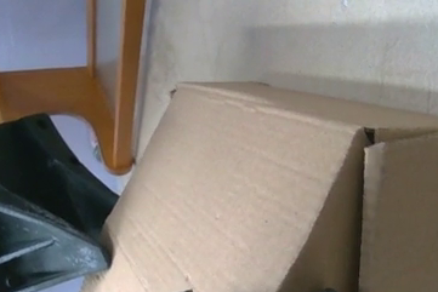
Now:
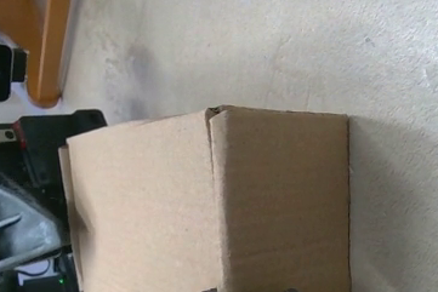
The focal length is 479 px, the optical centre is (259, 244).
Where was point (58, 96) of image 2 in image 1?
[132, 161]
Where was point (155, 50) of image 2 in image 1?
hidden
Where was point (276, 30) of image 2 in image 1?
[379, 38]
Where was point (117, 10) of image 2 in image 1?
[188, 66]
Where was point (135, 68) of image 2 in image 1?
hidden
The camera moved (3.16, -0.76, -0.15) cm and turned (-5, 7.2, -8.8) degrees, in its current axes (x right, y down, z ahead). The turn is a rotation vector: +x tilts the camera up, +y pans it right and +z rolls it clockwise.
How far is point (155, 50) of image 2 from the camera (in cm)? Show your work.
Match in image 1: hidden, so can't triangulate
Depth ≈ 31.1 cm
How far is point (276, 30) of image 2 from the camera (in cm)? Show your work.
Match in image 1: (379, 38)
Lens distortion: small
With the camera's turn undone = (379, 38) rotated by (5, -7.2, 8.8) degrees = (354, 10)
Parallax in x = 354 − 276 = 78 px
Pixels from centre = 354 − 259 = 95 px
Depth = (focal length × move right − pixels from centre × move ahead) ÷ parallax = (479 × 3.16 − 95 × (-0.15)) ÷ 78 = (1513.64 − (-14.25)) ÷ 78 = 1527.89 ÷ 78 = 19.6 cm
